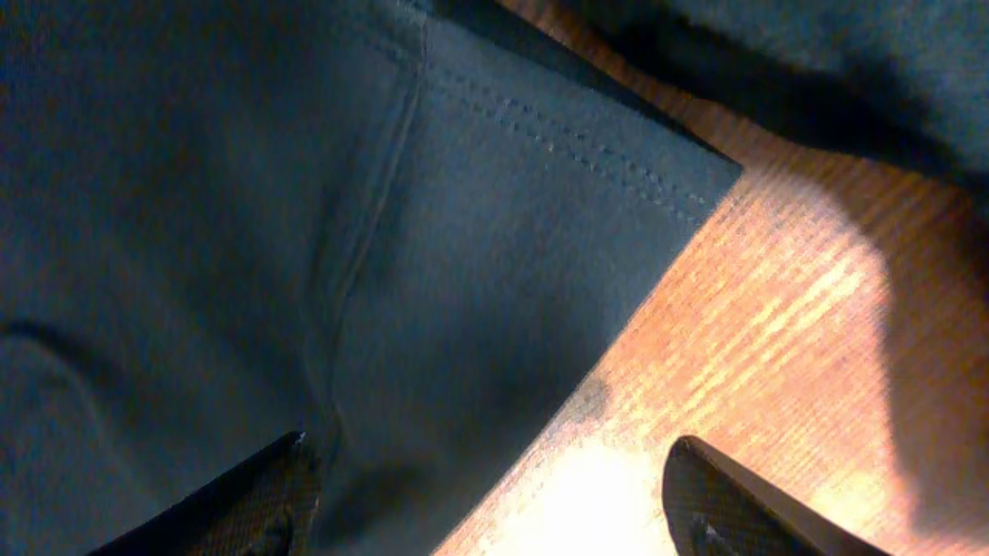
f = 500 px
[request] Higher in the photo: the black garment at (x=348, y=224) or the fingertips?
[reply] the black garment at (x=348, y=224)
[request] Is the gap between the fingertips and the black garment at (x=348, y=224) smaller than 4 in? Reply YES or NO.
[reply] YES
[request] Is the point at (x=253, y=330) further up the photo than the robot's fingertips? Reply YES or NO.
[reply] YES
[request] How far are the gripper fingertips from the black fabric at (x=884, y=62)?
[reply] 3.2 in
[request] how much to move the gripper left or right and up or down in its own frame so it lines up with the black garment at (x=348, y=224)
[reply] left 1.1 in / up 1.5 in
